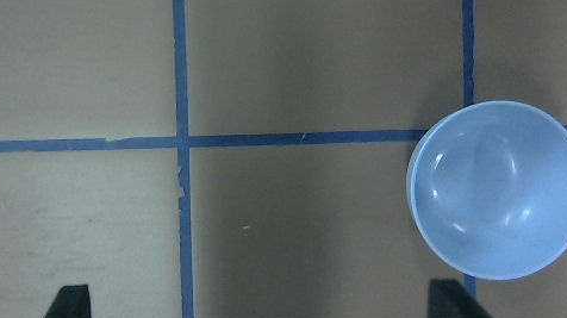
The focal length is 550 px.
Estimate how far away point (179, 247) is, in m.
0.462
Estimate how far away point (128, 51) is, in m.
0.456
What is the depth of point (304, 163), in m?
0.463
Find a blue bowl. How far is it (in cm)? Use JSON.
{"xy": [497, 180], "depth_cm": 46.5}
